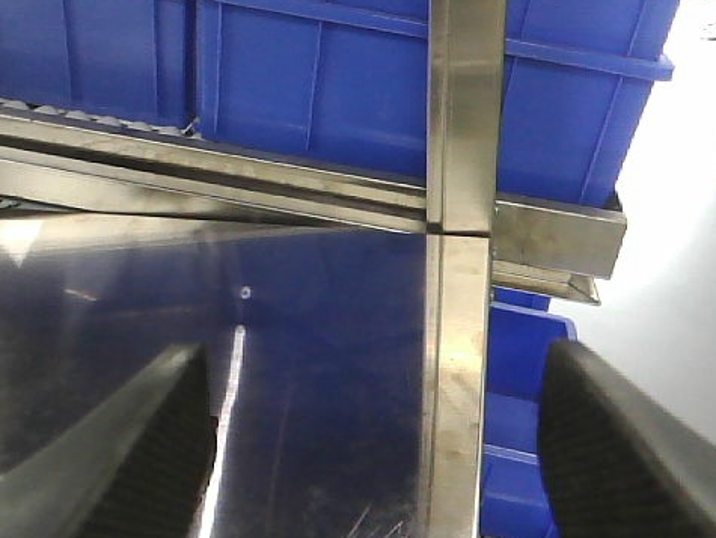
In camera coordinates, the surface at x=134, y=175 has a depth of 75 cm.
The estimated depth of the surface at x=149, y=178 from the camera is 75 cm.
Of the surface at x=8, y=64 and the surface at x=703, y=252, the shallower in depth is the surface at x=8, y=64.
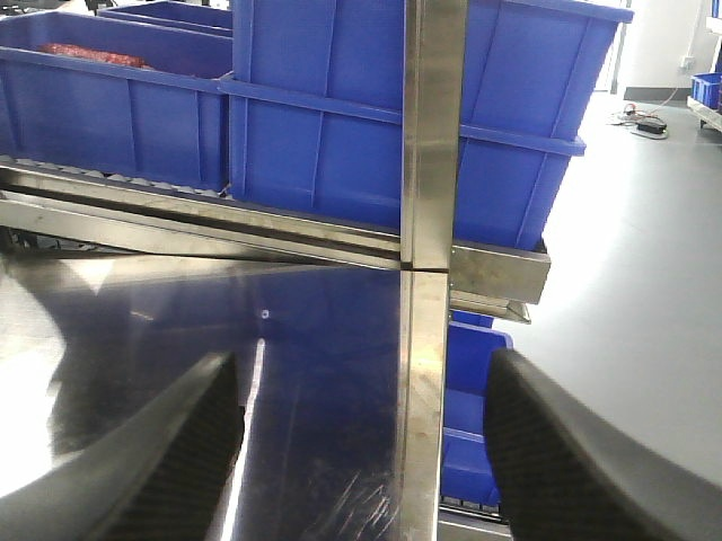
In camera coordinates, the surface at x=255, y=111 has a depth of 74 cm.
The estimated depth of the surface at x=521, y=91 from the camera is 68 cm.
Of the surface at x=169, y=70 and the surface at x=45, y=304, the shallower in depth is the surface at x=45, y=304.
